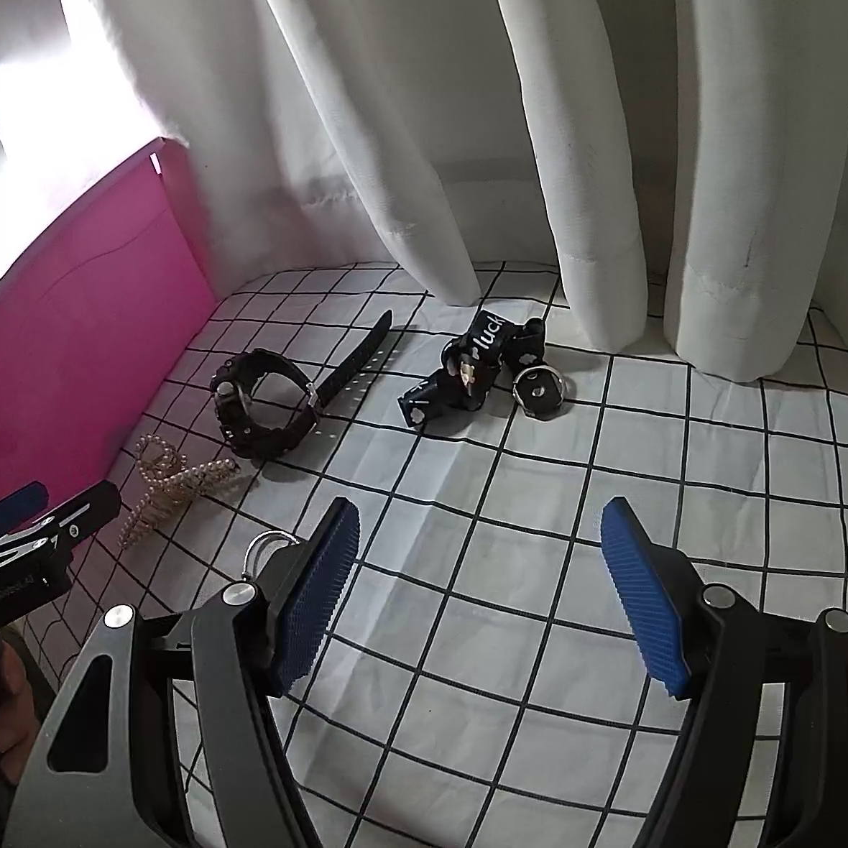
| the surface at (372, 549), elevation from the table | 0 cm |
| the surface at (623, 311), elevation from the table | 3 cm |
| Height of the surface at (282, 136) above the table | 13 cm |
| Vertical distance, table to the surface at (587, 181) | 11 cm |
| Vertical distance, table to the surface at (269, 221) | 5 cm |
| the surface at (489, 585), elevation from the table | 0 cm |
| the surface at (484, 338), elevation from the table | 3 cm |
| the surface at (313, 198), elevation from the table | 7 cm |
